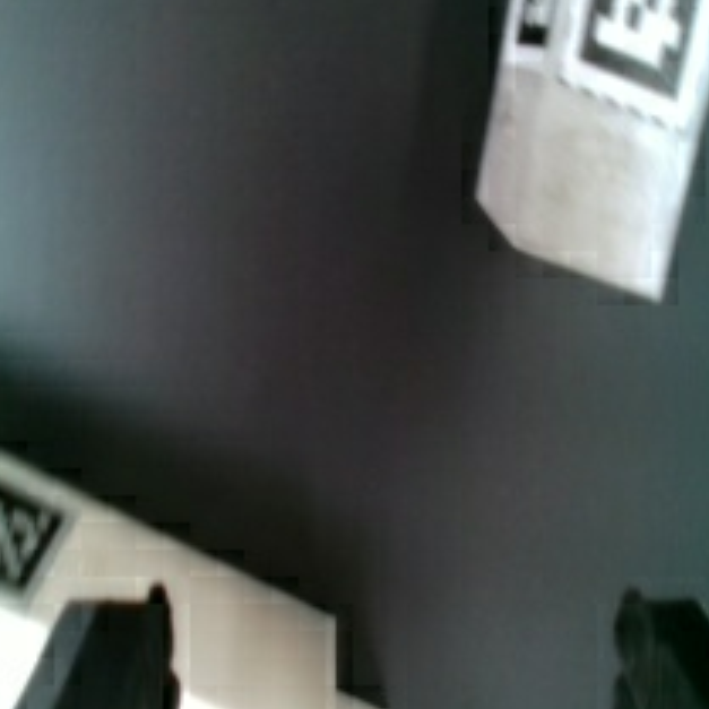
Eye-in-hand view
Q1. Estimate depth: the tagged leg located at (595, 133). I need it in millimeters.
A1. 98 millimeters from the camera.

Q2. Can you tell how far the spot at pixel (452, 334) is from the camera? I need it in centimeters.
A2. It's about 13.6 centimeters away.

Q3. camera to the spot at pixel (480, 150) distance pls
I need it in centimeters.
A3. Estimated at 12.8 centimeters.

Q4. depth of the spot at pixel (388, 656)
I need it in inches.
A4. About 6.0 inches.

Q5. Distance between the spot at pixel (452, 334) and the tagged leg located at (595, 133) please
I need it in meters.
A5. Approximately 0.047 meters.

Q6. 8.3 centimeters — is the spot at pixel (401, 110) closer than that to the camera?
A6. no

